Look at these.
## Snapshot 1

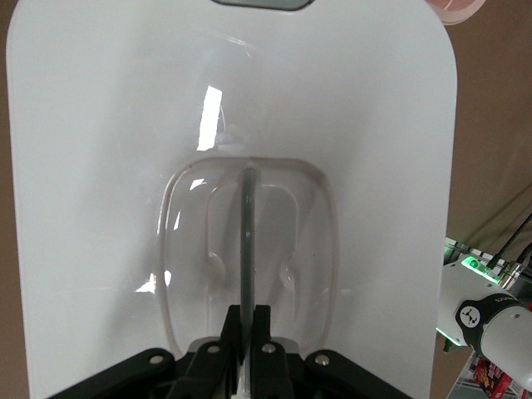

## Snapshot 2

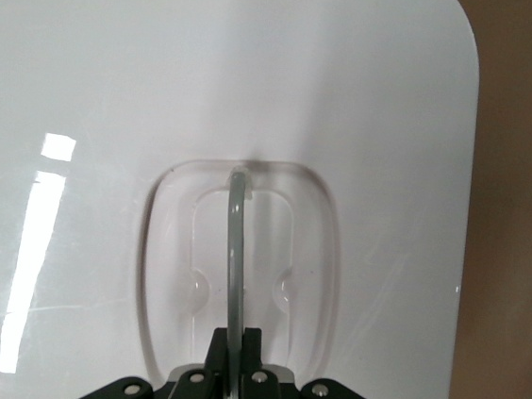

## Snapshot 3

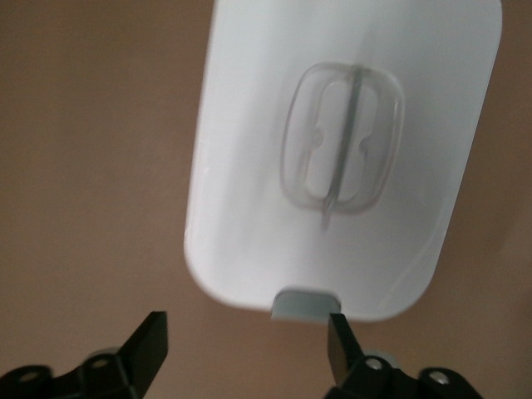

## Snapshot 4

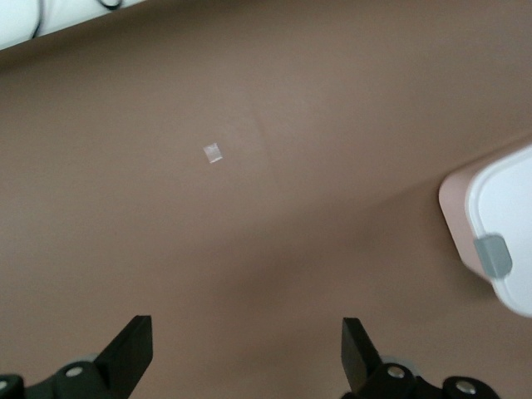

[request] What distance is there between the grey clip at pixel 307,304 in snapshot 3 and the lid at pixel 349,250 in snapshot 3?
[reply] Estimated: 2.5 inches.
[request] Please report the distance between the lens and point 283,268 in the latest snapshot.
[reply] Somewhere near 23.1 inches.
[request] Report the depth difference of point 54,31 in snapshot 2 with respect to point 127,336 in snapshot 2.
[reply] I'd say -1.0 inches.
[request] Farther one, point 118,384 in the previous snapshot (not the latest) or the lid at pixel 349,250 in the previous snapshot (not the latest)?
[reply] I think the lid at pixel 349,250 in the previous snapshot (not the latest).
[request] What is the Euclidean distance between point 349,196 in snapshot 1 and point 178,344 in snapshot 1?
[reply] ~5.2 inches
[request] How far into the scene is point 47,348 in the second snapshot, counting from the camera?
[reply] The depth is 6.9 inches.
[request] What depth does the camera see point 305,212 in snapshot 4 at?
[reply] It's roughly 22.7 inches from the lens.
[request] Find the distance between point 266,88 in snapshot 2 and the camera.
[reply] Depth: 6.9 inches.
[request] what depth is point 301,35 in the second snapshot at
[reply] Depth: 6.8 inches.
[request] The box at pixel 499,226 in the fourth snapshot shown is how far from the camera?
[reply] Its depth is about 18.4 inches.
